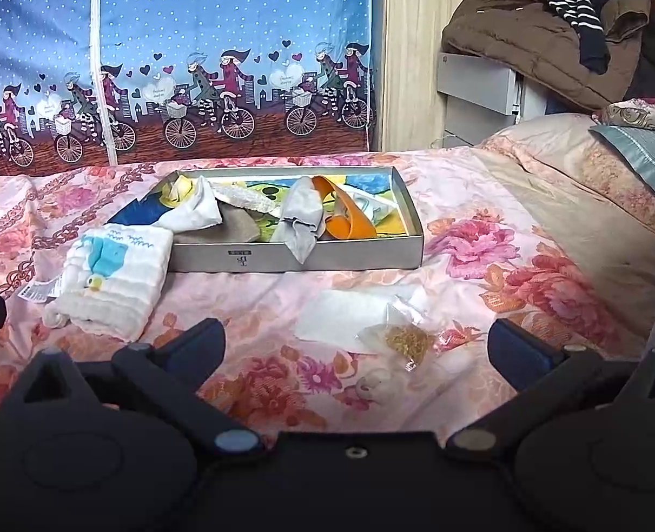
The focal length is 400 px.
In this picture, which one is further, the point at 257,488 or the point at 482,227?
the point at 482,227

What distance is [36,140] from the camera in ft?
3.23

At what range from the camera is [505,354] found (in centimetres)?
11.4

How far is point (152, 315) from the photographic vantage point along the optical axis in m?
0.35

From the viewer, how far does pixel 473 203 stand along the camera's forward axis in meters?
0.54

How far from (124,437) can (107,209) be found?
0.58m

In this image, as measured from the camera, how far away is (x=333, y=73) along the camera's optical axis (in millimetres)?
1102

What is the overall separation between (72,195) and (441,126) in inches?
43.09

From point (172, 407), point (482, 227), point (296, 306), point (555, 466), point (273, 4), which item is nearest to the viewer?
point (555, 466)

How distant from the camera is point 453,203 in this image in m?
0.54

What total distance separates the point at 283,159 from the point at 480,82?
574 millimetres

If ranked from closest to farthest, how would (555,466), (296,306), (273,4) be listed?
1. (555,466)
2. (296,306)
3. (273,4)

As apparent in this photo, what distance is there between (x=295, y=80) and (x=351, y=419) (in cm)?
105.2

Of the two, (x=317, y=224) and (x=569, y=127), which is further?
(x=569, y=127)

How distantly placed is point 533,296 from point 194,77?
1.03 m

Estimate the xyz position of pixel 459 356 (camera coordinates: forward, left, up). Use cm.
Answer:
(29.3, -10.0, -7.1)

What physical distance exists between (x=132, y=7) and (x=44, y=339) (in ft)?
3.25

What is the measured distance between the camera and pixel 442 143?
125.5 centimetres

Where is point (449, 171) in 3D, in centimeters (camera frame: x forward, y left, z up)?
(63.3, -20.1, 15.5)

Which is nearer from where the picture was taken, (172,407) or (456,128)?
(172,407)

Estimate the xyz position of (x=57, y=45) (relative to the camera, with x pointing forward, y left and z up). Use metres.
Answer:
(0.846, 0.811, 0.613)

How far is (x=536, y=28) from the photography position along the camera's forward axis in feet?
2.32

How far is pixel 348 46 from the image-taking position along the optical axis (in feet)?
3.52
